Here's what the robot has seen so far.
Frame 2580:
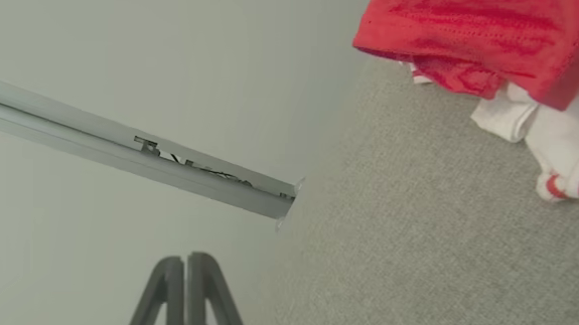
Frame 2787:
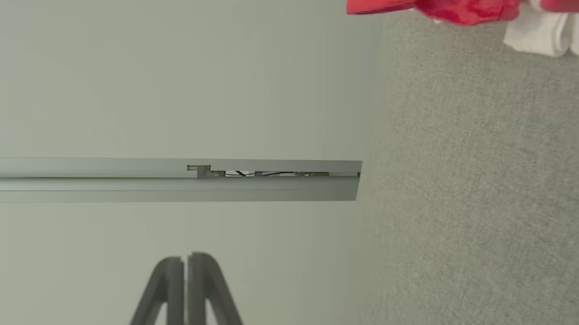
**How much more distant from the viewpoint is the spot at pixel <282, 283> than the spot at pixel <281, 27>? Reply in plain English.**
Something like 12.1 centimetres.

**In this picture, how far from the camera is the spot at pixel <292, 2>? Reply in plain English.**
69.9 centimetres, roughly.

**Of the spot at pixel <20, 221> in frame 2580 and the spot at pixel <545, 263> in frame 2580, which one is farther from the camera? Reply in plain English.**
The spot at pixel <20, 221> in frame 2580.

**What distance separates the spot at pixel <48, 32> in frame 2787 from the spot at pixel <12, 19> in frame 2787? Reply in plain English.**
roughly 5.1 centimetres

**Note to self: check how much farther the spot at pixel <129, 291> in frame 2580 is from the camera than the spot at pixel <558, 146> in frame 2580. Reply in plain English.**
My estimate is 61.0 centimetres.

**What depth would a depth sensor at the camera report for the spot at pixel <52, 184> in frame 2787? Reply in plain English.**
The spot at pixel <52, 184> in frame 2787 sits about 71.0 centimetres away.

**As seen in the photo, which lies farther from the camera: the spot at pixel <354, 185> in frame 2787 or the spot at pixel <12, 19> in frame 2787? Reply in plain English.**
The spot at pixel <354, 185> in frame 2787 is farther.

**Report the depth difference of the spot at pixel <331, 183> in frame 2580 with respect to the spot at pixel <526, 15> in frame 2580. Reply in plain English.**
Estimated 20.0 centimetres.

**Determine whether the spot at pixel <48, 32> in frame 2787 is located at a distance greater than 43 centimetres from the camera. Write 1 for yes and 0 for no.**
1

